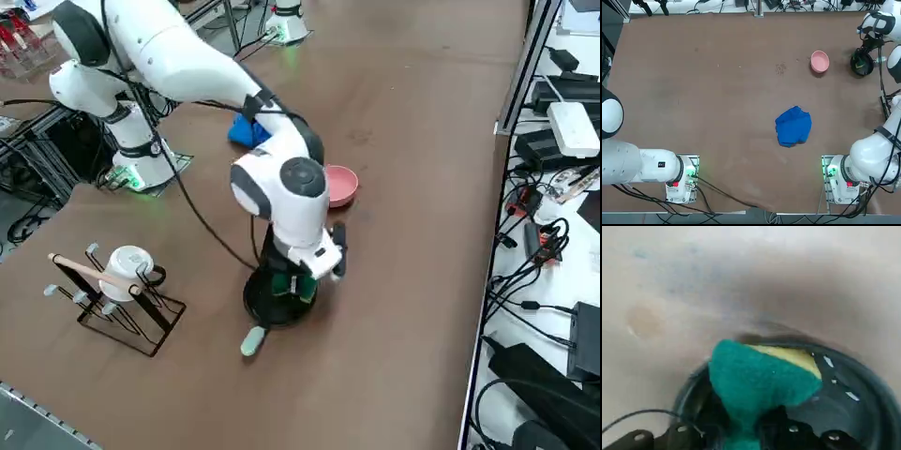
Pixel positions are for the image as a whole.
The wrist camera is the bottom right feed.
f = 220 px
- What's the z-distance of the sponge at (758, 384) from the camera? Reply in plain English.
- That's 4.9 in.
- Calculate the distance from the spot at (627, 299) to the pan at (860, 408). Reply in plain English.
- Somewhere around 7.4 in.
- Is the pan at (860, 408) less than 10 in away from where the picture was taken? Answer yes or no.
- Yes.
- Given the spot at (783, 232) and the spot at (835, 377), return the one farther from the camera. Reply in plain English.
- I think the spot at (835, 377).
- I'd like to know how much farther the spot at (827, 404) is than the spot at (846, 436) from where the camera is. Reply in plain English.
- by 2.8 in
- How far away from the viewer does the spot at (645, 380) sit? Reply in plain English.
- I'd estimate 7.4 in.
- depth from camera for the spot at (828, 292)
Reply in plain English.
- I'd estimate 5.5 in.
